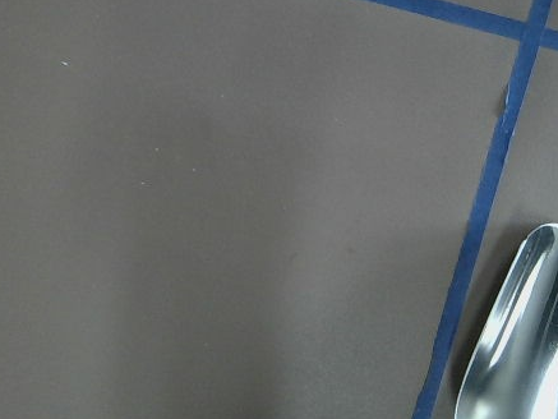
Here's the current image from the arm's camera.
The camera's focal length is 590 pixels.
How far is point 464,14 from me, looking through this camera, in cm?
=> 30.4 centimetres.
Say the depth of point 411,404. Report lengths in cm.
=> 33.1 centimetres.
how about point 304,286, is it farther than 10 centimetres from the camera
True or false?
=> True.
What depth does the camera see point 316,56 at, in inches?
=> 12.3 inches.
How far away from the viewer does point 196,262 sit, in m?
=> 0.333 metres.
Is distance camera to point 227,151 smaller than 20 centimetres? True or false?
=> False.
